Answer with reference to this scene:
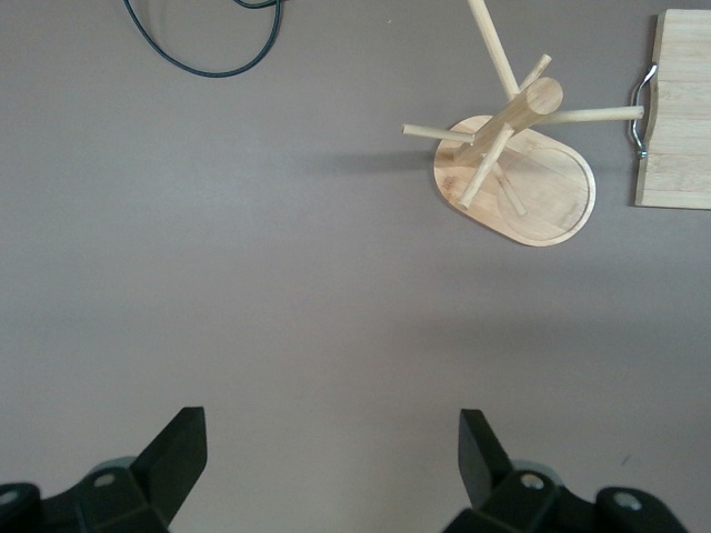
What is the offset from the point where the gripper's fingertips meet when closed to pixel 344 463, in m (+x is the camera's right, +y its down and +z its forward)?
(-0.010, 0.218, 0.462)

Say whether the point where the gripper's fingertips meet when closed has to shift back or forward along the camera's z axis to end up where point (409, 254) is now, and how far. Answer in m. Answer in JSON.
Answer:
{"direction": "forward", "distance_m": 0.425}

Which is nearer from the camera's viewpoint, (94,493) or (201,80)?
(94,493)

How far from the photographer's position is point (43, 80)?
58.5 centimetres

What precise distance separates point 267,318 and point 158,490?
49.5 centimetres

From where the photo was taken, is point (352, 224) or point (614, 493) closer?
point (614, 493)

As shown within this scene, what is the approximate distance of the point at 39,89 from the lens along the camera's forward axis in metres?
0.587

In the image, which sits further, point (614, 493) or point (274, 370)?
point (274, 370)

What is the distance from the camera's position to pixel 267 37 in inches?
22.30

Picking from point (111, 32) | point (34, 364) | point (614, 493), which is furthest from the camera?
point (34, 364)

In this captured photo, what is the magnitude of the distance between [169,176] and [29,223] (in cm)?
21.8

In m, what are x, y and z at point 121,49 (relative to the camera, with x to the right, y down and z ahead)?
(-0.321, -0.300, 0.577)

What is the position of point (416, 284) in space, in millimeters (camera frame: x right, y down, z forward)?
(78, 19, 593)

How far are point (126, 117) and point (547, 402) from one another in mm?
706

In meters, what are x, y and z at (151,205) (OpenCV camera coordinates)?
(-0.289, -0.091, 0.598)

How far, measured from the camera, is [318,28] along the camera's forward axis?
1.846ft

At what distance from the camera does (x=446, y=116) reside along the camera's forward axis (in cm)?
56.8

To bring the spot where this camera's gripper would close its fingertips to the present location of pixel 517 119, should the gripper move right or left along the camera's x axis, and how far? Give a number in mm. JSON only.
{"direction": "right", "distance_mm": 127}

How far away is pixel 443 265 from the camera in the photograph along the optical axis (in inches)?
23.18

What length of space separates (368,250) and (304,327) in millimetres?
140

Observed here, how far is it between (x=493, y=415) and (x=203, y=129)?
1.859 ft

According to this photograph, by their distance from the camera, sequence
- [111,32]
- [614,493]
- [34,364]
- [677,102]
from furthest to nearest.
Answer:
1. [34,364]
2. [111,32]
3. [677,102]
4. [614,493]

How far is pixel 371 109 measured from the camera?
1.874 ft

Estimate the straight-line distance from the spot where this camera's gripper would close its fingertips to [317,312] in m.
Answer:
0.442

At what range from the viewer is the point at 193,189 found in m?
0.593

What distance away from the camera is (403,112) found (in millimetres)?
570

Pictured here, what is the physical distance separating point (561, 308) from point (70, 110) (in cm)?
72.8
